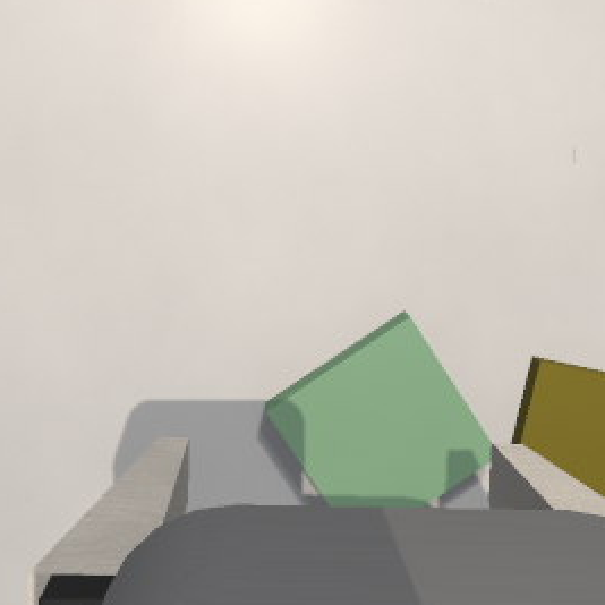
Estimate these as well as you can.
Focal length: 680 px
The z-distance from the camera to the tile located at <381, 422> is 189 mm.
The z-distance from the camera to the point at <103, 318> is 184 mm.
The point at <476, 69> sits 179 mm from the camera.
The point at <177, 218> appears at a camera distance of 180 mm.
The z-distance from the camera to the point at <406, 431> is 190 mm.
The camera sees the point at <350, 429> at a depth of 188 mm.
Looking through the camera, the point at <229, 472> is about 195 mm away.
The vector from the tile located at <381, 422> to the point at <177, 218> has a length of 77 mm.
